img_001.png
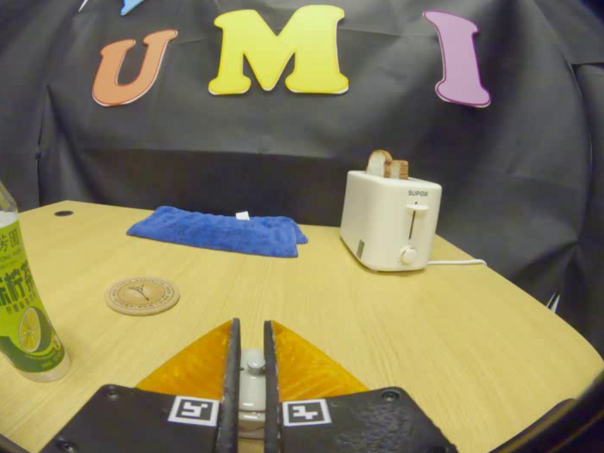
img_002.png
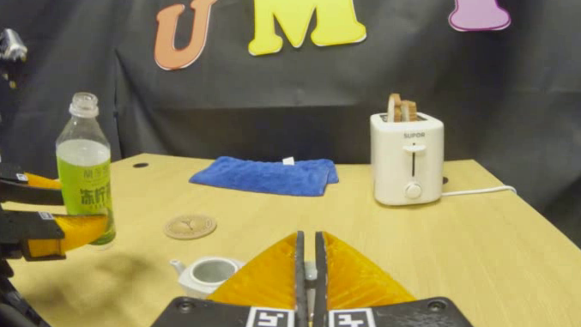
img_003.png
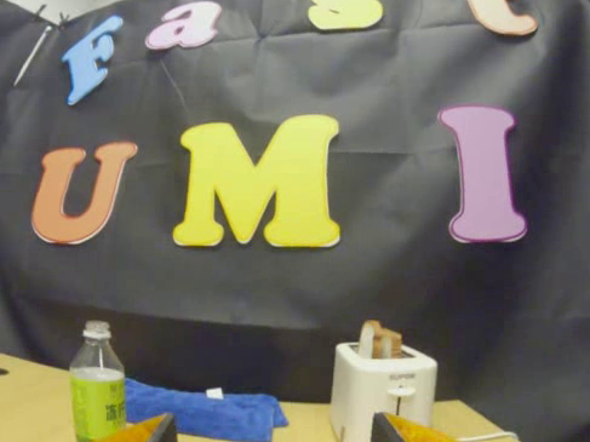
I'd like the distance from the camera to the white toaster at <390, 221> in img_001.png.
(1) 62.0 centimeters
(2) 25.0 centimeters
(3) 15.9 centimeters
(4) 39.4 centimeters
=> (4) 39.4 centimeters
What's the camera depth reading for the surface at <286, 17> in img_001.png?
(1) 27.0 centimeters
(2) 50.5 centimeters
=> (2) 50.5 centimeters
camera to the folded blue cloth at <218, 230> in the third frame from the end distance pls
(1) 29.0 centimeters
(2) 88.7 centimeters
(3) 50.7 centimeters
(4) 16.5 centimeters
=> (3) 50.7 centimeters
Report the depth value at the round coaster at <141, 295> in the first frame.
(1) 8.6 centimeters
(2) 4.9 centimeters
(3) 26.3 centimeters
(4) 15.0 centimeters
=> (3) 26.3 centimeters
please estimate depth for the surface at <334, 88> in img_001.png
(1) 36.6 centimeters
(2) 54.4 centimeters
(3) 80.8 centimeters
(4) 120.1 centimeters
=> (2) 54.4 centimeters
